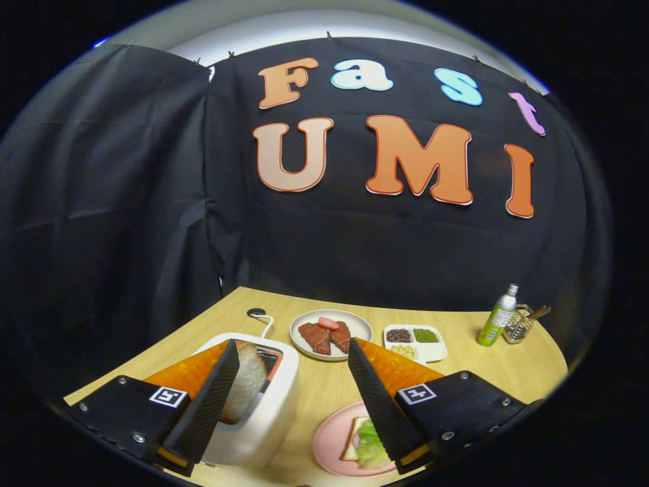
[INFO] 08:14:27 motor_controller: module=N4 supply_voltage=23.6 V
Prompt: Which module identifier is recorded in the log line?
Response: N4

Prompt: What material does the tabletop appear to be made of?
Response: Light-coloured wood

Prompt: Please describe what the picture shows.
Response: A gripper with two jaws is positioned above a table holding a white toaster, plates of food, a divided dish and a green bottle, in front of a black curtain decorated with large colourful letters.

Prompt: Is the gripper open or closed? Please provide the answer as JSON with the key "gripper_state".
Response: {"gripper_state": "open"}

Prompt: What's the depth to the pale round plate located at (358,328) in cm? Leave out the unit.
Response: 53

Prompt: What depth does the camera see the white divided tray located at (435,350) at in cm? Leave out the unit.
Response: 43

